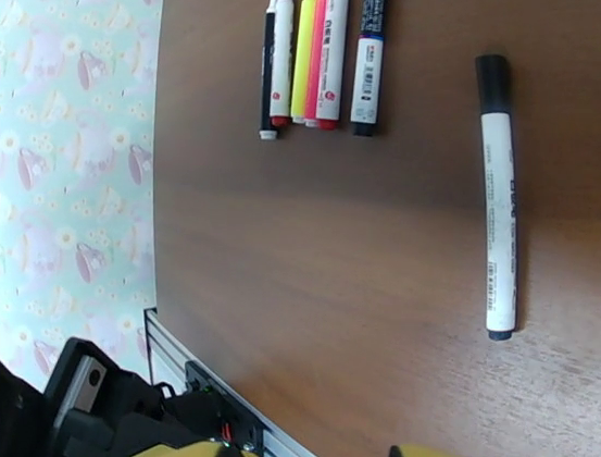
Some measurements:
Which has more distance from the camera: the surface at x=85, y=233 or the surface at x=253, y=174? Ranking the surface at x=253, y=174 and the surface at x=85, y=233 by depth, the farther comes out as the surface at x=85, y=233.
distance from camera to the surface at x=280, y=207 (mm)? The picture puts the surface at x=280, y=207 at a depth of 392 mm.
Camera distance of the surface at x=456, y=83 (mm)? The surface at x=456, y=83 has a depth from the camera of 236 mm.
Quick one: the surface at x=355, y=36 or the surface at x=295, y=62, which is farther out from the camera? Comparing how far the surface at x=295, y=62 and the surface at x=355, y=36 are from the camera, the farther is the surface at x=295, y=62.
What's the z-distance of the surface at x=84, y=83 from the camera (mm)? From the lens, the surface at x=84, y=83 is about 663 mm away.
